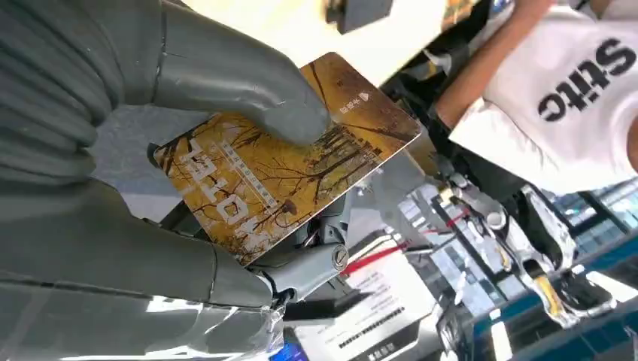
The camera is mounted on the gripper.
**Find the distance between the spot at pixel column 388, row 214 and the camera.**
Approximately 352.6 cm.

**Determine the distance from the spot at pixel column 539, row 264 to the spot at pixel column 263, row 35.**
Estimated: 177.0 cm.

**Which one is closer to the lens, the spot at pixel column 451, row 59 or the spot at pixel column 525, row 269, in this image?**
It looks like the spot at pixel column 451, row 59 is nearer.

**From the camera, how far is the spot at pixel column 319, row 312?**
That's 105.5 cm.

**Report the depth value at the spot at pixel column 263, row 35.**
I'd estimate 33.5 cm.

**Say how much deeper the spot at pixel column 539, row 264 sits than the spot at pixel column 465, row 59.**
That's about 81.1 cm.

